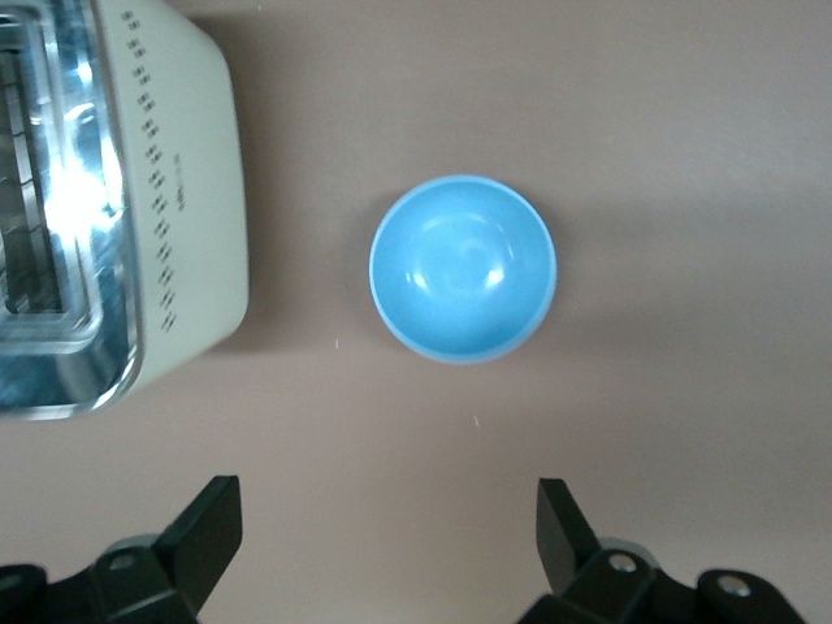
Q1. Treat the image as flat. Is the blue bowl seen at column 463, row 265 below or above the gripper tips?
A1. The blue bowl seen at column 463, row 265 appears above the gripper tips in the image.

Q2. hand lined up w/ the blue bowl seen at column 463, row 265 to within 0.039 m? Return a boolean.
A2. false

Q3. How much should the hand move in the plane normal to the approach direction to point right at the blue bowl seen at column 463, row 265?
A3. In the end effector's frame, pointing the fingers straight at the blue bowl seen at column 463, row 265 calls for a shift of 0.044 m right and 0.082 m up.

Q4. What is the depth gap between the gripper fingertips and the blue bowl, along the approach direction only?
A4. In the pointing direction, the distance still to close between the jaws and the blue bowl is 0.246 m.

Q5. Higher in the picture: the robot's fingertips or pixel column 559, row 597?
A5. The robot's fingertips are higher in the picture.

